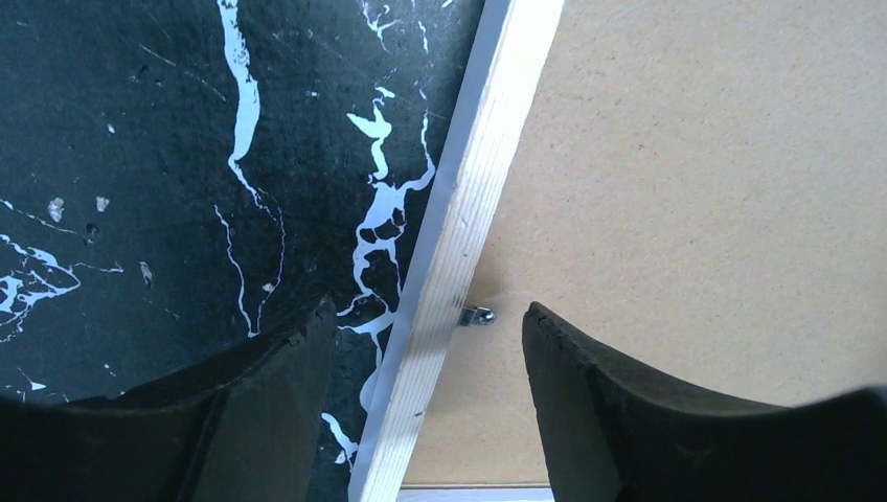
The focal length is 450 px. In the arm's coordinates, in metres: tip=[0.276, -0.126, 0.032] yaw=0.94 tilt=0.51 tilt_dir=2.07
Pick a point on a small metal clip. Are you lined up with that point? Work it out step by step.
Small metal clip: pixel (478, 316)
Spot straight below the gripper: (425, 303)
Offset right in the picture ~ 0.020 m
Offset up in the picture ~ -0.010 m
Picture right, in the arm's axes = (cos(yaw), sin(yaw)) = (cos(0.94), sin(0.94)) = (0.590, 0.808)
Picture up, in the arm's axes = (-sin(yaw), cos(yaw)) = (-0.808, 0.590)
Move = offset right * picture right + offset up * picture up = 0.020 * (0.590, 0.808) + (-0.010) * (-0.808, 0.590) = (0.020, 0.010) m
Goal = tip + move = (0.276, -0.126) + (0.020, 0.010) = (0.296, -0.116) m
Length of the move = sqrt(0.020**2 + 0.010**2) = 0.022 m
Lined up (within 0.02 m)? 0.022 >= 0.02, so no
